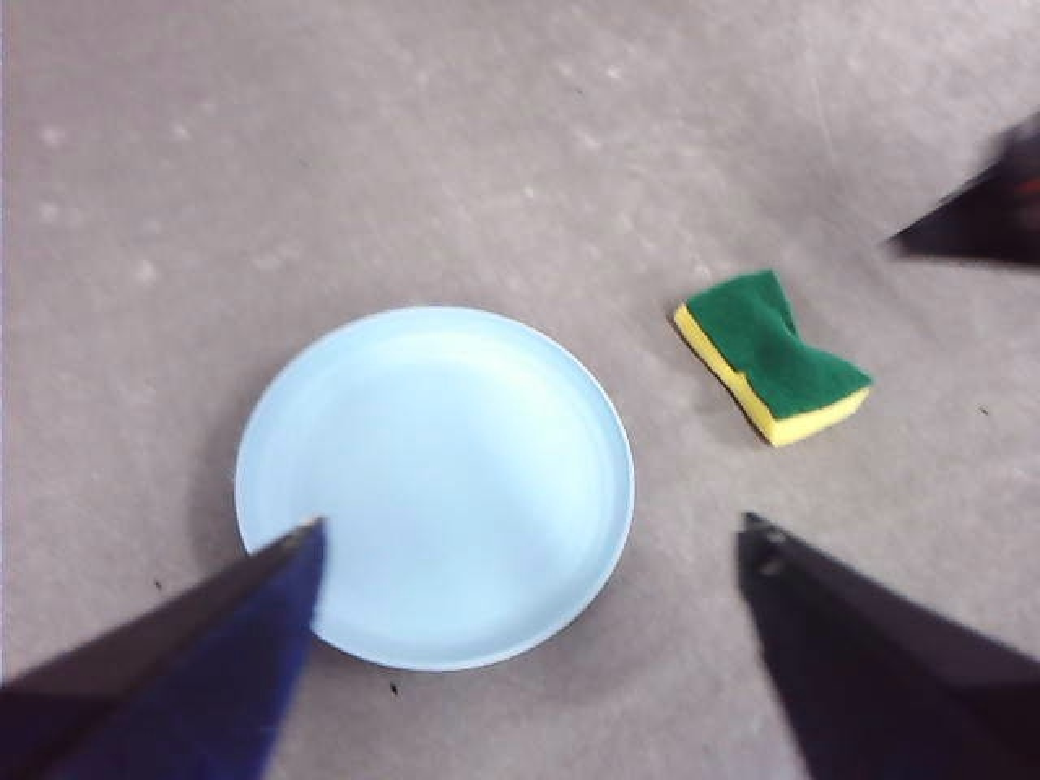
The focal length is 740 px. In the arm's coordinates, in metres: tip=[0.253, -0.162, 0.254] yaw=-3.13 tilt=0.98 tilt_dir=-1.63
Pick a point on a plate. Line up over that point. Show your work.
Plate: pixel (434, 483)
Spot straight below the gripper: (476, 768)
Error right in the picture: about -0.029 m
Error up in the picture: about 0.133 m
Picture right, in the arm's axes = (cos(yaw), sin(yaw)) = (cos(-3.13), sin(-3.13)) = (-1.000, -0.012)
Picture up, in the arm's axes = (-sin(yaw), cos(yaw)) = (0.012, -1.000)
Move = error right * picture right + error up * picture up = -0.029 * (-1.000, -0.012) + 0.133 * (0.012, -1.000) = (0.031, -0.133) m
New position = tip + move = (0.253, -0.162) + (0.031, -0.133) = (0.284, -0.295) m
Distance to move = sqrt(0.031^2 + (-0.133)^2) = 0.137 m
Already lined up (within 0.02 m)? 0.137 >= 0.02, so no
